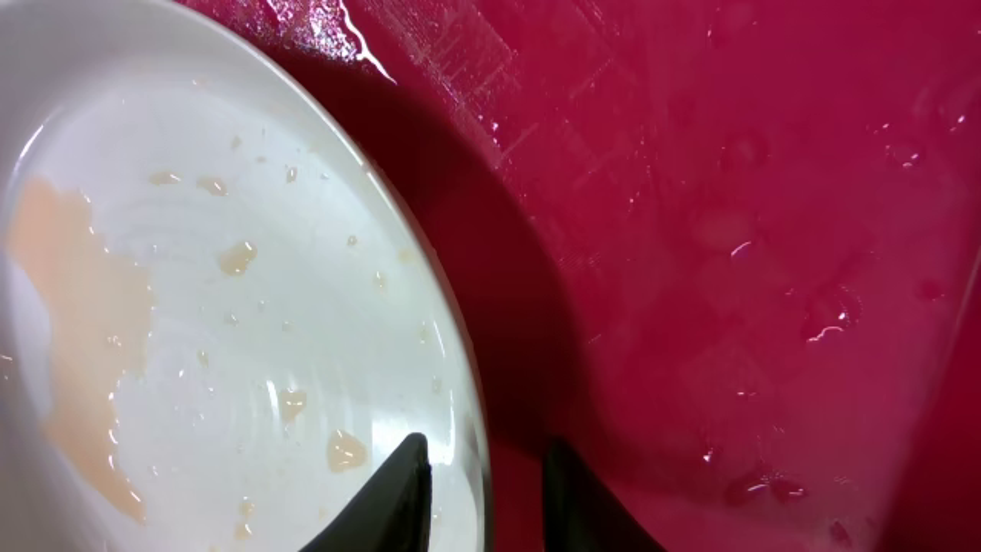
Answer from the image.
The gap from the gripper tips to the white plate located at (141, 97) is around 4.4 inches.
